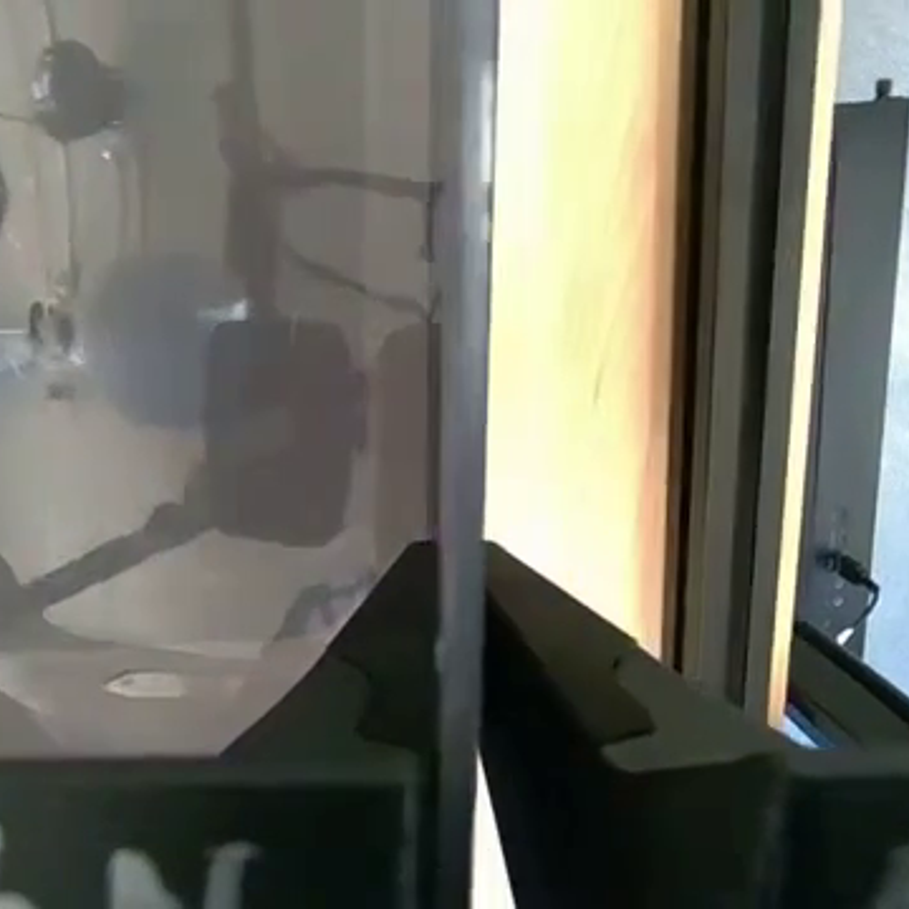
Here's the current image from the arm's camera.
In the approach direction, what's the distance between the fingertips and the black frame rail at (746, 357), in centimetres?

8.5 centimetres

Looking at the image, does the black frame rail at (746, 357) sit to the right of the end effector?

Yes

